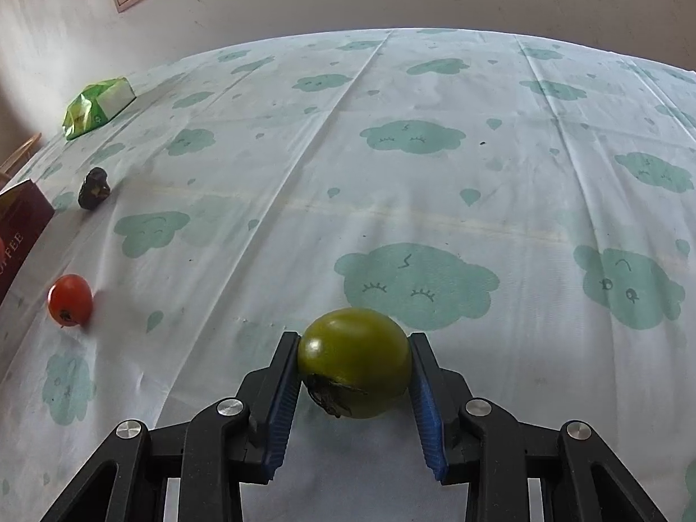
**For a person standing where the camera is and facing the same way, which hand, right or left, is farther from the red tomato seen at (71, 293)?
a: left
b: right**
b

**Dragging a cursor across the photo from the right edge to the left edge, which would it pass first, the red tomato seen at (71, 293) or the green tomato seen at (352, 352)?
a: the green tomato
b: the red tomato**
a

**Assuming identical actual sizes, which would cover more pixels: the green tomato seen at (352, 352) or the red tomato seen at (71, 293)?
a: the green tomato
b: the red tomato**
a

